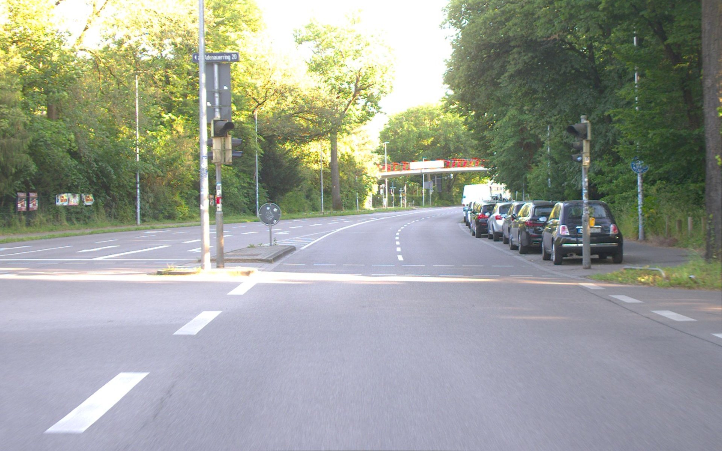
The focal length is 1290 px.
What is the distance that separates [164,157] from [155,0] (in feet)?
43.1

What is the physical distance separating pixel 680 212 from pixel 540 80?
14385 mm

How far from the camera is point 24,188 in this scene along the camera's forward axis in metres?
56.2

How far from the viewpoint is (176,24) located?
6620cm

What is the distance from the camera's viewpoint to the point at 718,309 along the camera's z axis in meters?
17.5

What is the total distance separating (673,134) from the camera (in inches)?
1447

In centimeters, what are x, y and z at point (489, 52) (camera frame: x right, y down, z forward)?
(560, -716, 5504)

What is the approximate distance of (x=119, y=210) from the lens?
70.9 m

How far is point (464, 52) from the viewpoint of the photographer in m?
54.4

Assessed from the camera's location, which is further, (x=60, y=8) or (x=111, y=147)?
(x=111, y=147)

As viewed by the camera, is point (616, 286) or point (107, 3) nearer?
point (616, 286)

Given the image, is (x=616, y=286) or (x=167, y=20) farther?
(x=167, y=20)

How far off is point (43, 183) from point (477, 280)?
1490 inches

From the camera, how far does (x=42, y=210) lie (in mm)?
60505

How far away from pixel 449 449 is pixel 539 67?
154 feet

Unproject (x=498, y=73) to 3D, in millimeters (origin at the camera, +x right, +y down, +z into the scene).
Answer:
(5840, -6142, 53789)

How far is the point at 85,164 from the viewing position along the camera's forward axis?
215ft

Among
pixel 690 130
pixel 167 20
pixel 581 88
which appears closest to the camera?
pixel 690 130

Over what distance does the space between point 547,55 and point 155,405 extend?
162 ft

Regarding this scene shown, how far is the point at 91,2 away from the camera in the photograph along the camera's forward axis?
68161 millimetres

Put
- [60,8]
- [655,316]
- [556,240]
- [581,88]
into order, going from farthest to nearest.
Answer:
[60,8], [581,88], [556,240], [655,316]

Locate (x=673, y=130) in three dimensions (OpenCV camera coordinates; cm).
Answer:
(896, -256, 3665)

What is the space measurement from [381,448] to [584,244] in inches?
875
